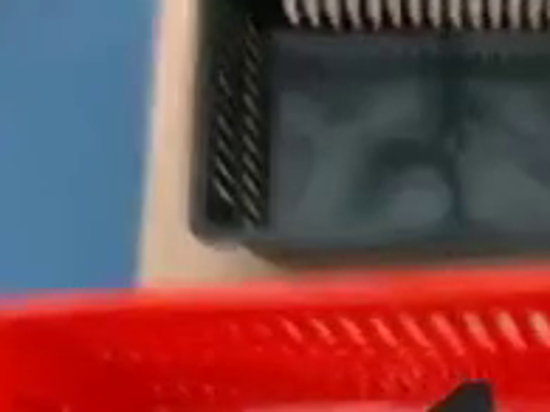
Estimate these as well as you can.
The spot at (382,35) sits 32.3 centimeters from the camera.
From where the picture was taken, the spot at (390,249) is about 25.9 centimeters away.
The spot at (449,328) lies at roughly 22.2 centimeters from the camera.
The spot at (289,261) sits 27.5 centimeters from the camera.
